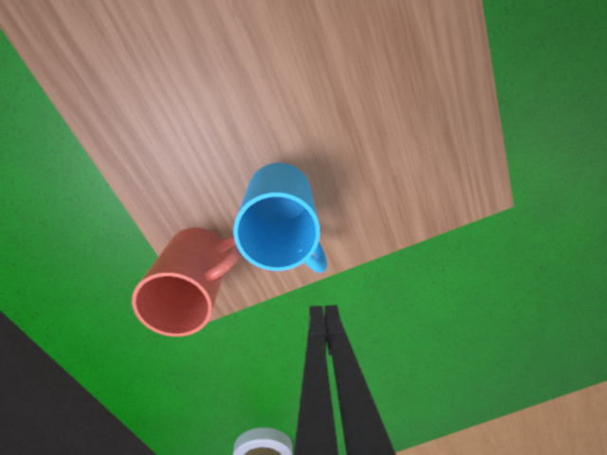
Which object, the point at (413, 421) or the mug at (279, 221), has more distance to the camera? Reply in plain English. It's the point at (413, 421).
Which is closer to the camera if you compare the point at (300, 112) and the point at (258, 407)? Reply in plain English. The point at (300, 112) is closer to the camera.
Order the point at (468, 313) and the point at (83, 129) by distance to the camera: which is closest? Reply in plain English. The point at (83, 129) is nearer the lens.
